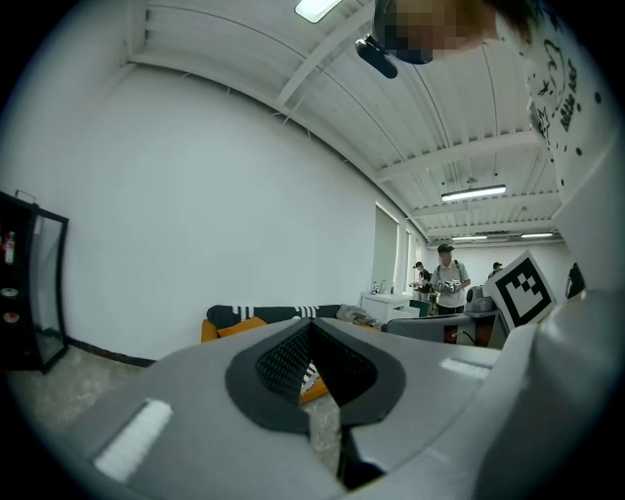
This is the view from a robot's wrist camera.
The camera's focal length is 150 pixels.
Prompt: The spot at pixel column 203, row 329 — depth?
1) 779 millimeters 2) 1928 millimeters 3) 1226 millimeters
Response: 1)

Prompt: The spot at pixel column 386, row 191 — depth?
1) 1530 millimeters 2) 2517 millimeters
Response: 2)

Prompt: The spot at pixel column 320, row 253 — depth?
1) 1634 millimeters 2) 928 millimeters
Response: 1)

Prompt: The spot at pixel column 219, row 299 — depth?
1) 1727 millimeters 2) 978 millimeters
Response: 2)

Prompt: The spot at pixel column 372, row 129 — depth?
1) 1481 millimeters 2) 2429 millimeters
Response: 1)

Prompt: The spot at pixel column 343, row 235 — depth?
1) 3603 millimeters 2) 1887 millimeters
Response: 2)

